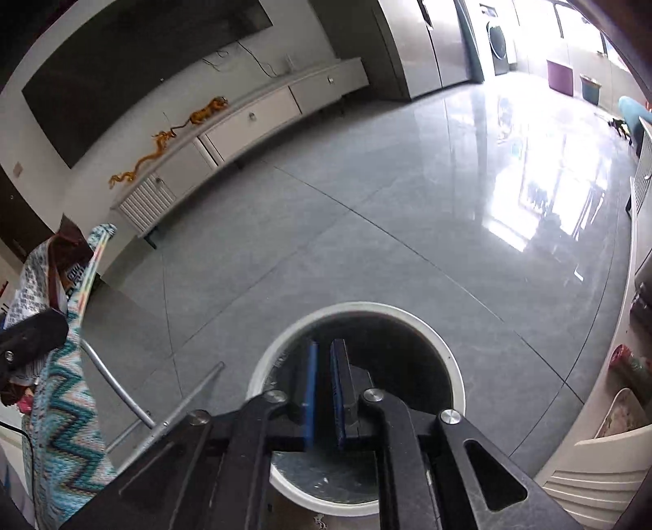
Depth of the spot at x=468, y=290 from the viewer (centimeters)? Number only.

52.2

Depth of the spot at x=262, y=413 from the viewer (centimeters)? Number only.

7.2

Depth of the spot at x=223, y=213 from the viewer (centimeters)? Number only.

116.4

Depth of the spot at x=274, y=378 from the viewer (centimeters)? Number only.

30.3

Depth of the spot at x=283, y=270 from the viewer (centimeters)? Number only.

76.9

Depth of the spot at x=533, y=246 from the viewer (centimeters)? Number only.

50.2

